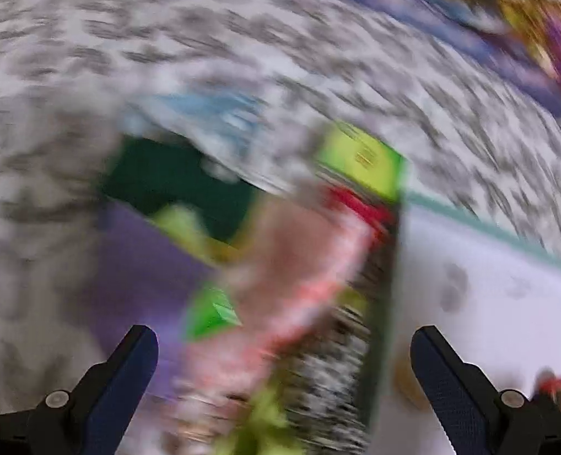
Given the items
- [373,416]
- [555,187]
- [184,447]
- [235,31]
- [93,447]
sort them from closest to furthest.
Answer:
[93,447]
[184,447]
[373,416]
[235,31]
[555,187]

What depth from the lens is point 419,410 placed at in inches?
7.94

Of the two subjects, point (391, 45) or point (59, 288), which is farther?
point (391, 45)

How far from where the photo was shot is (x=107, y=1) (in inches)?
11.75

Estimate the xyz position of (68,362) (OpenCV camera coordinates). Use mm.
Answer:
(-133, 83, 169)

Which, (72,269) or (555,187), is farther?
(555,187)

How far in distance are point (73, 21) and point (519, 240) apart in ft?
1.676

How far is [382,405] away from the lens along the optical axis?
0.198 meters

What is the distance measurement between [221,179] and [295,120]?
0.373ft

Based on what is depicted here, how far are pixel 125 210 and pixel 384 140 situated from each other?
0.230 meters

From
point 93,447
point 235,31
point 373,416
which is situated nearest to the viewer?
point 93,447

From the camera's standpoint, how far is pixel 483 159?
31.6cm

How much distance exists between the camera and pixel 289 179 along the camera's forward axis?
0.251m

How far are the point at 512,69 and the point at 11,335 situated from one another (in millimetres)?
667

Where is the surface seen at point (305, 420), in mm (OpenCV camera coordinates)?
(13, 99, 153)

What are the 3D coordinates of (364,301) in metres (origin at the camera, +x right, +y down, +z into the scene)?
(0.056, 0.049, 0.218)

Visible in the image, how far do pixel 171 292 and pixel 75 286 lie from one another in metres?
0.107

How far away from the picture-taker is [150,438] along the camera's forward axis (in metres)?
0.164

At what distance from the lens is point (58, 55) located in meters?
0.254

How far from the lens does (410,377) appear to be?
0.677 feet

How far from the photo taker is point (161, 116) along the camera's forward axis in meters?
0.186

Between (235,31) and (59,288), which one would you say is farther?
(235,31)

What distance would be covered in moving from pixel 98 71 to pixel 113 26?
7.7cm
